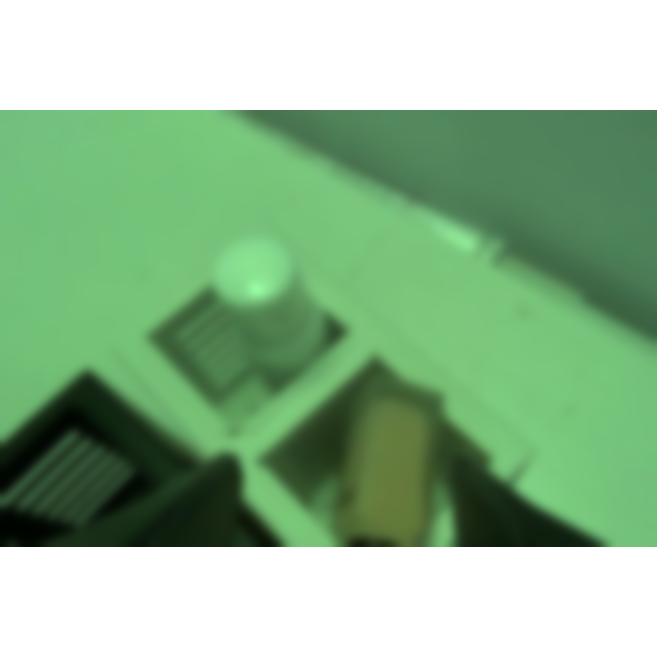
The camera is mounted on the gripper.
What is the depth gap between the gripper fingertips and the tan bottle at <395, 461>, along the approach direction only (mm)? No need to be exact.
41

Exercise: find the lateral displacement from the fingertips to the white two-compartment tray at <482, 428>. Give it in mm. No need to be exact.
57 right

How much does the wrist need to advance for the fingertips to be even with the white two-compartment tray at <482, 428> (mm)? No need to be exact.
67

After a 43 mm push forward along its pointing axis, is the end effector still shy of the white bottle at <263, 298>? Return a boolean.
True

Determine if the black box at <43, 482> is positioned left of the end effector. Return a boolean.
True

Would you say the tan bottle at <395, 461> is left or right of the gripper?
right

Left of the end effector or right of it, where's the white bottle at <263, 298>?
left

